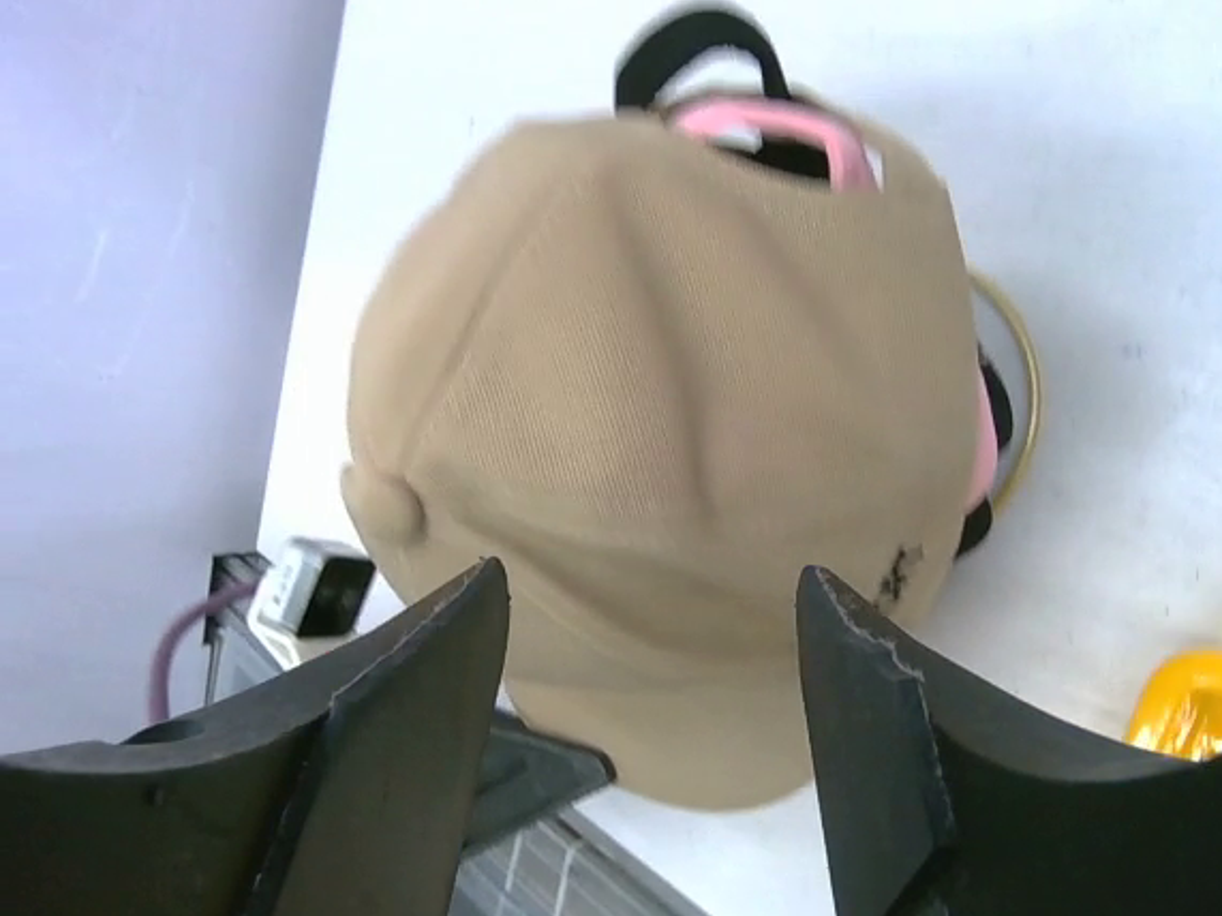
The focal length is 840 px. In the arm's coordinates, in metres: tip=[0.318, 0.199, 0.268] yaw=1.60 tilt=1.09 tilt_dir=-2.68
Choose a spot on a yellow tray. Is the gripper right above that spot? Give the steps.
Yellow tray: at (1210, 703)
Spot straight below the gripper: (932, 566)
Error right in the image ≈ 0.060 m
Error up in the image ≈ -0.044 m
Image right, in the arm's axes = (cos(yaw), sin(yaw)) = (cos(1.60), sin(1.60)) = (-0.029, 1.000)
Image up, in the arm's axes = (-sin(yaw), cos(yaw)) = (-1.000, -0.029)
Move = error right · image right + error up · image up = 0.060 · (-0.029, 1.000) + (-0.044) · (-1.000, -0.029) = (0.042, 0.061) m
Target = tip + move = (0.318, 0.199) + (0.042, 0.061) = (0.360, 0.260) m
Length of the move = √(0.042² + 0.061²) = 0.074 m
Lined up (within 0.02 m)? 0.074 ≥ 0.02, so no
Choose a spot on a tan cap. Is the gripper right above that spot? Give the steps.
Tan cap: at (668, 373)
Spot straight below the gripper: (932, 566)
Error right in the image ≈ -0.018 m
Error up in the image ≈ 0.044 m
Image right, in the arm's axes = (cos(yaw), sin(yaw)) = (cos(1.60), sin(1.60)) = (-0.029, 1.000)
Image up, in the arm's axes = (-sin(yaw), cos(yaw)) = (-1.000, -0.029)
Move = error right · image right + error up · image up = -0.018 · (-0.029, 1.000) + 0.044 · (-1.000, -0.029) = (-0.043, -0.019) m
Target = tip + move = (0.318, 0.199) + (-0.043, -0.019) = (0.275, 0.180) m
Length of the move = √((-0.043)² + (-0.019)²) = 0.047 m
Lined up (within 0.02 m)? 0.047 ≥ 0.02, so no
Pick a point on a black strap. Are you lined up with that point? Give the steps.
Black strap: at (707, 28)
Spot straight below the gripper: (932, 566)
Error right in the image ≈ -0.021 m
Error up in the image ≈ 0.132 m
Image right, in the arm's axes = (cos(yaw), sin(yaw)) = (cos(1.60), sin(1.60)) = (-0.029, 1.000)
Image up, in the arm's axes = (-sin(yaw), cos(yaw)) = (-1.000, -0.029)
Move = error right · image right + error up · image up = -0.021 · (-0.029, 1.000) + 0.132 · (-1.000, -0.029) = (-0.131, -0.025) m
Target = tip + move = (0.318, 0.199) + (-0.131, -0.025) = (0.187, 0.174) m
Length of the move = √((-0.131)² + (-0.025)²) = 0.133 m
Lined up (within 0.02 m)? 0.133 ≥ 0.02, so no
